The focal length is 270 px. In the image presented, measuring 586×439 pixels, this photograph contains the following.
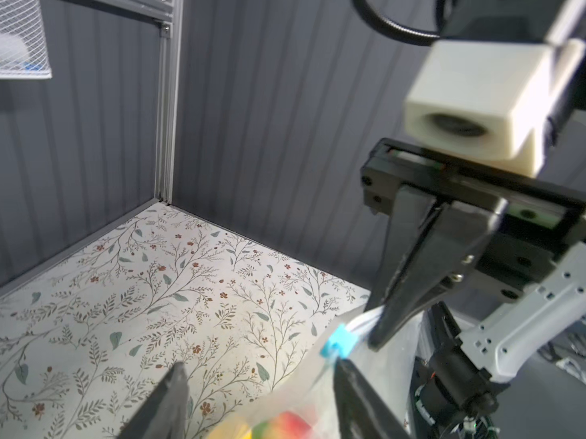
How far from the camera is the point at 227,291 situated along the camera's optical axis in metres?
0.573

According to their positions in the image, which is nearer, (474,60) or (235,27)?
(474,60)

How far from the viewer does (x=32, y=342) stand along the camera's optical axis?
1.194 feet

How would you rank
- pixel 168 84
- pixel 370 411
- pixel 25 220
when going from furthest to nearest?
pixel 168 84 > pixel 25 220 > pixel 370 411

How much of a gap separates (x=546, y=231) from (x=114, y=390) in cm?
48.8

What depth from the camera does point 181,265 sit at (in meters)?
0.590

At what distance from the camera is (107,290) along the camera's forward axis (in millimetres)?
476

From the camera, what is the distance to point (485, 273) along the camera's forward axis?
16.8 centimetres

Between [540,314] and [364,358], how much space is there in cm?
36.6

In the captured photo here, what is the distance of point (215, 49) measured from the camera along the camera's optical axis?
0.628 meters

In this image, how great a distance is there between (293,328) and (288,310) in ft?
0.135

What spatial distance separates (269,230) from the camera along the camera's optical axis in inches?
31.43

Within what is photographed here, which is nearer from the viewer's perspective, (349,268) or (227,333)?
(227,333)

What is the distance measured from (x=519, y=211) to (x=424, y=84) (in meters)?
0.091

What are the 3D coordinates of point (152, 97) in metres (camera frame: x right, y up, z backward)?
(-0.363, 0.293, -0.657)

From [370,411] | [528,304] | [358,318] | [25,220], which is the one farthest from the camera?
[25,220]

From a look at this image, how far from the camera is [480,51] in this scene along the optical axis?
0.085m

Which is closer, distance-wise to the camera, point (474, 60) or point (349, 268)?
point (474, 60)

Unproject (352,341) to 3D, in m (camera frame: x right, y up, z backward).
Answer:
(0.025, -0.049, -0.119)

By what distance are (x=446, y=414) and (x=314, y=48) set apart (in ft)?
2.200

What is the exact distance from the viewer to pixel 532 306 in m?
0.387

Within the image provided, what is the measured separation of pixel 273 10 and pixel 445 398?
743 mm

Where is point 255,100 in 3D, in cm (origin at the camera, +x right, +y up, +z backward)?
(-9.4, 27.2, -65.6)
